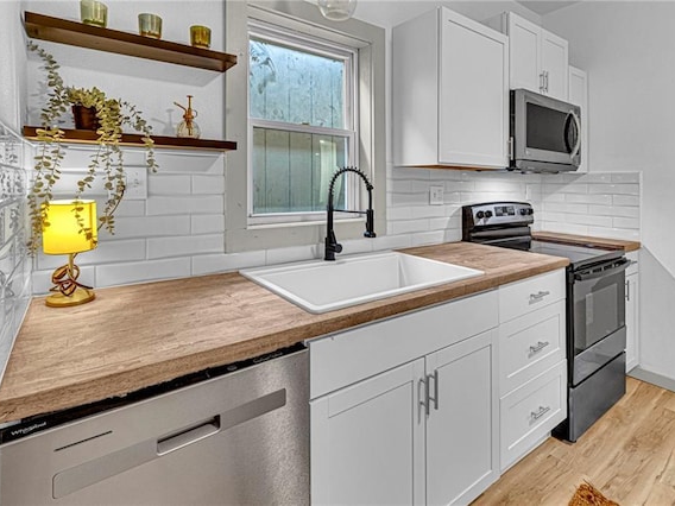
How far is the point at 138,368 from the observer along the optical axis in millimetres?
813

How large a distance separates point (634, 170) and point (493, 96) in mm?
1302

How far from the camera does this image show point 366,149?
2146mm

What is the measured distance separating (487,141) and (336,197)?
33.2 inches

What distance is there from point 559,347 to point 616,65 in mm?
2050

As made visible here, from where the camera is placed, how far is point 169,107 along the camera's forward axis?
1.52 metres

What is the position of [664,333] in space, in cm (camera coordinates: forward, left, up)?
(271, -210, -51)

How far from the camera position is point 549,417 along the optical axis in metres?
2.02

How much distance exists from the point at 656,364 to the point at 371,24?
2749 millimetres

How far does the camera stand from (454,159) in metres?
2.05

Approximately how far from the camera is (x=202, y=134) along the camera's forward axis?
1591 mm

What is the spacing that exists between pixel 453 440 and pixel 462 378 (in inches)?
8.8

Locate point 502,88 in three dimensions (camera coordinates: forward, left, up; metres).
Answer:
(2.24, -0.88, 0.88)

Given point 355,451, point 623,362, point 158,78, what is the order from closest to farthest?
point 355,451, point 158,78, point 623,362

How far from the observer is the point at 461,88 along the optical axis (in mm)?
2048

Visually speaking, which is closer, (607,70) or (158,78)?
(158,78)

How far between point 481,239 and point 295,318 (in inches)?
71.6

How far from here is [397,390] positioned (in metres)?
1.32

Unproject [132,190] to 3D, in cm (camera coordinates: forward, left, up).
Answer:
(145, 72, 22)

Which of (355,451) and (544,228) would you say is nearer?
(355,451)

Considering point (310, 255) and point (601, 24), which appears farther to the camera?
point (601, 24)

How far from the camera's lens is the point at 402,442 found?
135 cm

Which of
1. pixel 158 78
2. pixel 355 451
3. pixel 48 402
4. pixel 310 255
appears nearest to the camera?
pixel 48 402
